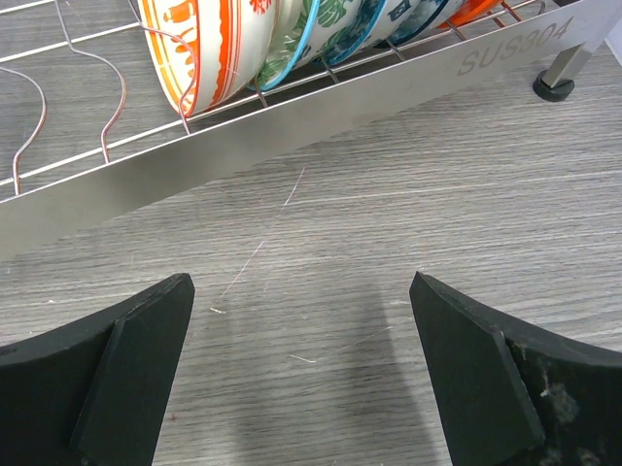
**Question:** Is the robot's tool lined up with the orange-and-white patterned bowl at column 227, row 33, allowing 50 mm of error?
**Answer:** no

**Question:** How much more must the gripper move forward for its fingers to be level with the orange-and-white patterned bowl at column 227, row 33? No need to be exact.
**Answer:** Still 6 cm.

